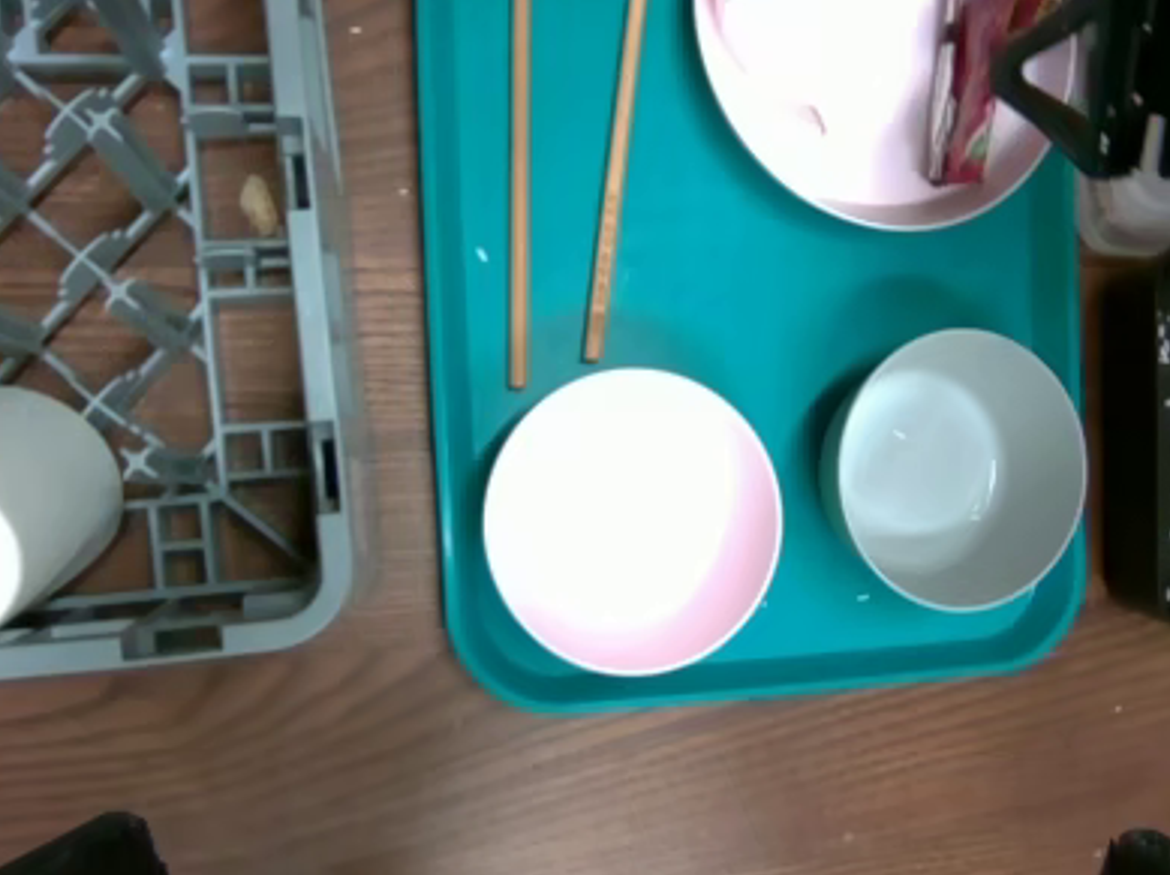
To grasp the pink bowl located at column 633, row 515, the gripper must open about 119 mm.
